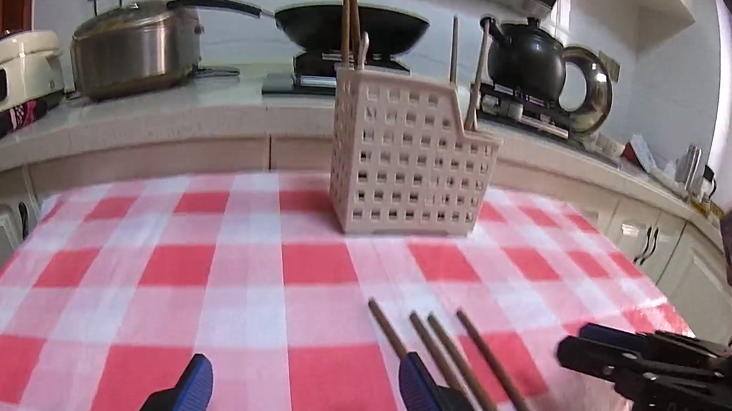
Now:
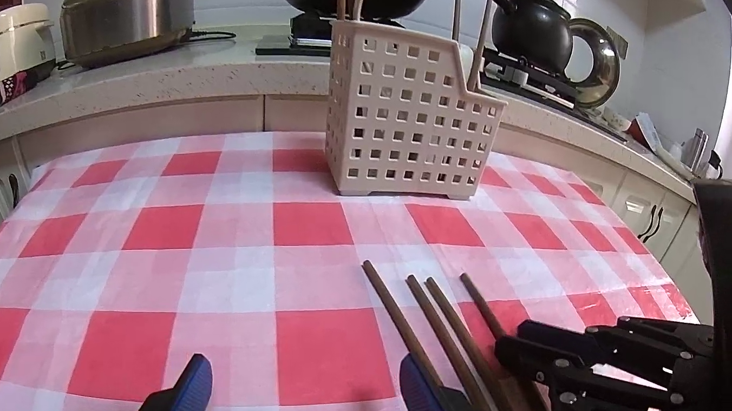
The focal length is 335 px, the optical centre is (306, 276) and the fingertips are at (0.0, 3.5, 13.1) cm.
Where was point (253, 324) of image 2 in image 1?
[266, 360]
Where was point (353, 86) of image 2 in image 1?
[358, 131]
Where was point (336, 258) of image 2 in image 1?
[342, 296]
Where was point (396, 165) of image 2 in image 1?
[398, 205]
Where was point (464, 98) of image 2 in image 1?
[462, 139]
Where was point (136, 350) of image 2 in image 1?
[155, 381]
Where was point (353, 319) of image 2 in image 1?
[360, 354]
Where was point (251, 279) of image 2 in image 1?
[263, 316]
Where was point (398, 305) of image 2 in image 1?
[401, 340]
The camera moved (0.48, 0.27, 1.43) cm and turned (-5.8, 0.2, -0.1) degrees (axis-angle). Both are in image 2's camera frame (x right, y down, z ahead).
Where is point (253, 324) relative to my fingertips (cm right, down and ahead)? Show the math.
Match in image 1: (266, 360)
Lens distortion: small
Corrected for the turn = (266, 360) rotated by (5.8, -0.2, 0.1) degrees = (266, 325)
Disparity in x = 266 - 253 = 13 px
Pixels from centre = 266 - 306 = -40 px
Depth = (focal length * move right - pixels from centre * move ahead) / disparity = (335 * 0.48 - (-40) * 1.43) / 13 = (160.8 - (-57.2)) / 13 = 218 / 13 = 16.8 cm
Right of the camera = (x - centre x) * depth / focal length = (253 - 306) * 16.8 / 335 = -2.7 cm
Down from the camera = (y - centre y) * depth / focal length = (324 - 276) * 16.8 / 335 = 2.4 cm
From the fingertips = (right, down, depth) - fingertips = (-2.7, 2.4, 16.8) - (0.0, 3.5, 13.1) = (-2.7, -1.1, 3.7) cm
Would the fingertips close on that exact spot? no
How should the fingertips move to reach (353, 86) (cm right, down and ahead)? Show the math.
Match in image 1: (358, 131)
Lens distortion: too large to triangulate
Estimated depth ≈ 21.2 cm
Right of the camera ≈ 3.4 cm
Down from the camera ≈ -13.7 cm
From the fingertips = (right, down, depth) - fingertips = (3.4, -13.7, 21.2) - (0.0, 3.5, 13.1) = (3.4, -17.2, 8.1) cm
Would the fingertips close on that exact spot? no
